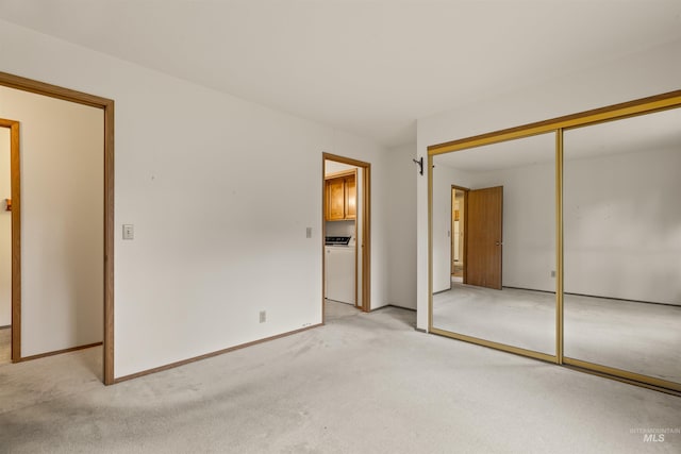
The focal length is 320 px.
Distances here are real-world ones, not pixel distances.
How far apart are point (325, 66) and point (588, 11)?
1.74m

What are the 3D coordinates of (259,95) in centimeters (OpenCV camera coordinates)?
(-79, -128, 308)

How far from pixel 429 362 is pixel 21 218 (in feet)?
12.7

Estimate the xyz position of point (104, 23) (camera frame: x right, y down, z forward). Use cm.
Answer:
(-150, -129, 202)

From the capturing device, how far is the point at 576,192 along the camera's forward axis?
2.79 meters

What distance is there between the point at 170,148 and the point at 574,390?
365 centimetres

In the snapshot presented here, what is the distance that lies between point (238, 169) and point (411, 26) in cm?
195

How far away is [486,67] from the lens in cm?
257

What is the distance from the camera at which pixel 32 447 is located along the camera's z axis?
1.69 m

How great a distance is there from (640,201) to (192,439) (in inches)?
145

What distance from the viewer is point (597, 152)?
2719 mm

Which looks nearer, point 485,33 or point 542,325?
point 485,33

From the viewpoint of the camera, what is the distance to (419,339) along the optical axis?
3381mm

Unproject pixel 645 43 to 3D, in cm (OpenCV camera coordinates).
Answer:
(217, -131, 225)

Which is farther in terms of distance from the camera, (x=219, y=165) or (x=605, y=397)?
(x=219, y=165)

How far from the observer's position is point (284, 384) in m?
2.38

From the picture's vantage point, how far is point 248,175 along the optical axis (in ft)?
10.5

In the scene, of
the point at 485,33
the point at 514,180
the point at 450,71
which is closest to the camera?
the point at 485,33

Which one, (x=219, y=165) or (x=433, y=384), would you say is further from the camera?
(x=219, y=165)

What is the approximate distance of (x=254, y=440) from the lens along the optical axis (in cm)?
175

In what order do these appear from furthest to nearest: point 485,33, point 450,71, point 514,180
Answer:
point 514,180, point 450,71, point 485,33

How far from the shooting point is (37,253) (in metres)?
2.93

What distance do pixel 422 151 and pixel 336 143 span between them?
3.59ft
